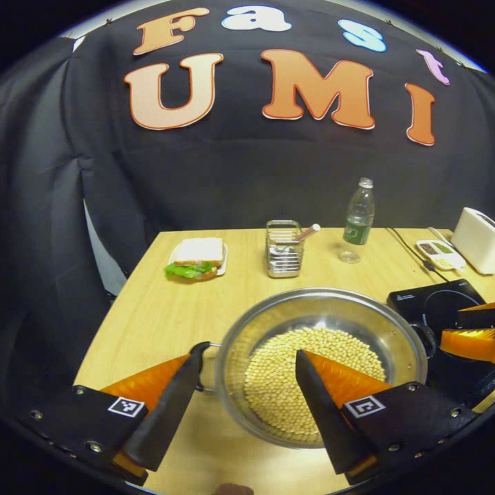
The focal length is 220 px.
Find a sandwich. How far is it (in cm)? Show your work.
Position in the image: (198, 258)
Edge pixels: (172, 258), (223, 258)
Span in pixels = 223 − 172 = 51 px
True span ≈ 11.1 cm
Distance from the camera = focal length × true span / span in pixels = 220 × 11.1 / 51 = 47.9 cm
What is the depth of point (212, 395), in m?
0.234
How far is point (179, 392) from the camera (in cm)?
9.2
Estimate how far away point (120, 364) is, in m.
0.263
